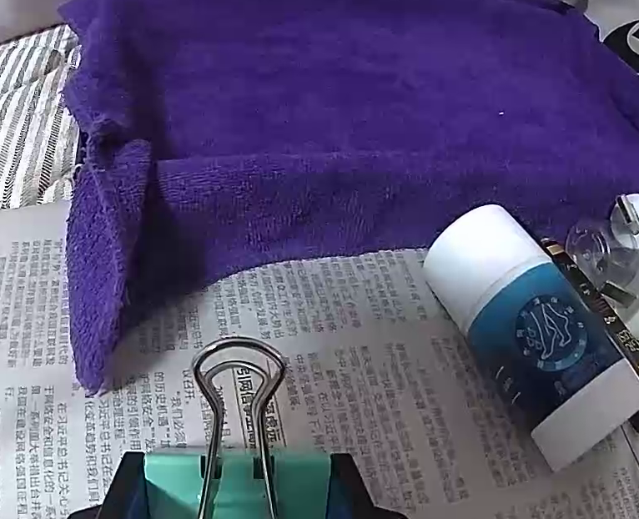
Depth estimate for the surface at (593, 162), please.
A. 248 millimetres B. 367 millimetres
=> A
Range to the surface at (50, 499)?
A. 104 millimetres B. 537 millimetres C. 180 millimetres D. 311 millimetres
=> A
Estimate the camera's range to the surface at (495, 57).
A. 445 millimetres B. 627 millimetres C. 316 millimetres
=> C
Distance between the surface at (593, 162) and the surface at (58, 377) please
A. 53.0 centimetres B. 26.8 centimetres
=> B
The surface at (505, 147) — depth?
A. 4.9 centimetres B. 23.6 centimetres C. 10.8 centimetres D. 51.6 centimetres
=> B
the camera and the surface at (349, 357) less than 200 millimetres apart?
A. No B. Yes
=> B
